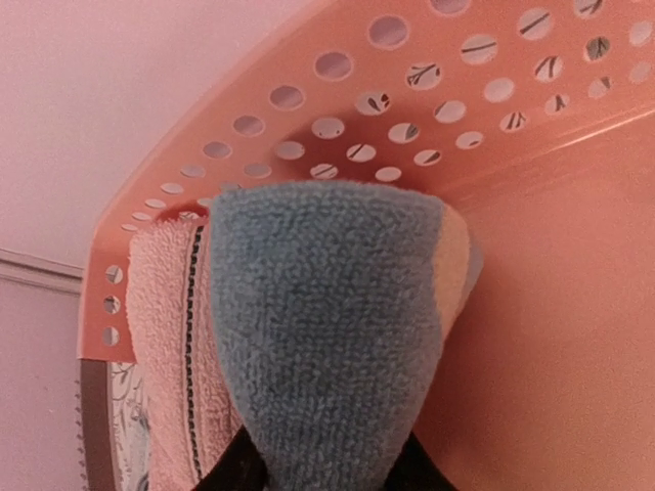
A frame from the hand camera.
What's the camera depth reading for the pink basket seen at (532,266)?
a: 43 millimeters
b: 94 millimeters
b
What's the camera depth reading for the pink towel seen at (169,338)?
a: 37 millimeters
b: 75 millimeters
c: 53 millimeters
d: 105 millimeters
d
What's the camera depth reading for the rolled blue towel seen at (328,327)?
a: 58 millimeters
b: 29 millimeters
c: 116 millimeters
a
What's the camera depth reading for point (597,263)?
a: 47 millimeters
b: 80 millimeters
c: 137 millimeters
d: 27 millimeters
b
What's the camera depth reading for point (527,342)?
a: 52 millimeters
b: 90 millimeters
b
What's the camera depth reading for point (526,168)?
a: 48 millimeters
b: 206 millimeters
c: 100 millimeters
c
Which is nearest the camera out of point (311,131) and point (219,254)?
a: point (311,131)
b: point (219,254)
b
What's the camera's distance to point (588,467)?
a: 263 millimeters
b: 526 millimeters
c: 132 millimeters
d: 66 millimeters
d
